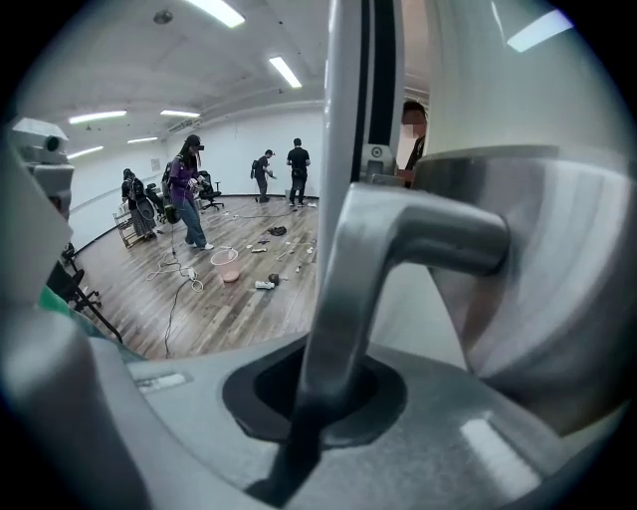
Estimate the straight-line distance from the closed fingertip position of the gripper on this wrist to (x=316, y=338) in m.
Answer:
0.04

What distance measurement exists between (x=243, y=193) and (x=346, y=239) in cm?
517.4

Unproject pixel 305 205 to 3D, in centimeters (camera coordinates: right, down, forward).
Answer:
(-37.7, -127.0, 361.6)

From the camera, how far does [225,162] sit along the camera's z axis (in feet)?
12.23

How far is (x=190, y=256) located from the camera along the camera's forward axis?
1.65 metres

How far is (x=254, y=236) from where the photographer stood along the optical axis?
7.099 ft

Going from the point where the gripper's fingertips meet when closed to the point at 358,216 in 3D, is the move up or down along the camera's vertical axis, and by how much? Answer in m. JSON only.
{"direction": "up", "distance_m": 0.072}

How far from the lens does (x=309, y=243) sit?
2025mm

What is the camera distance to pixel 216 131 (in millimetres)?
3266

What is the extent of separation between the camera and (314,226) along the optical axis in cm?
252.8

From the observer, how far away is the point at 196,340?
0.82 meters

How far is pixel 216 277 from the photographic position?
1.38 meters

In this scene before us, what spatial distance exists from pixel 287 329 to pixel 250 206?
339.6 cm

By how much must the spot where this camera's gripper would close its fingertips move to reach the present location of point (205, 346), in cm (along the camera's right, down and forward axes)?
(-78.1, 55.9, 69.4)

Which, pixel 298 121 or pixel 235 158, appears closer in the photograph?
pixel 298 121

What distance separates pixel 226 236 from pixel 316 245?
1.45 m

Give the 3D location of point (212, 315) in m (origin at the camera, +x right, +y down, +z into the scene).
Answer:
(-0.859, 0.465, 1.012)

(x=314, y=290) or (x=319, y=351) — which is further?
(x=314, y=290)

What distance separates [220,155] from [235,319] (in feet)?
16.54

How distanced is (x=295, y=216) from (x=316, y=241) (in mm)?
1132

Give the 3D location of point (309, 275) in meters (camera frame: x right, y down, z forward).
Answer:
(-0.110, 0.180, 1.463)

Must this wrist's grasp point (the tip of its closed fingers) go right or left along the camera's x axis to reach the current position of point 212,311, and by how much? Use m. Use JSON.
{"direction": "left", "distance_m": 0.873}

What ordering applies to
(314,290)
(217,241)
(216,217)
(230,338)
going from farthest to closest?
(216,217) > (217,241) > (314,290) > (230,338)

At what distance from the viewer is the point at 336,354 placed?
66mm

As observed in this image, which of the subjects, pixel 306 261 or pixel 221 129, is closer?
pixel 306 261

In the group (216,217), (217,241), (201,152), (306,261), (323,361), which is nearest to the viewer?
(323,361)

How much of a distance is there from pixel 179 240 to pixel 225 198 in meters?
3.00
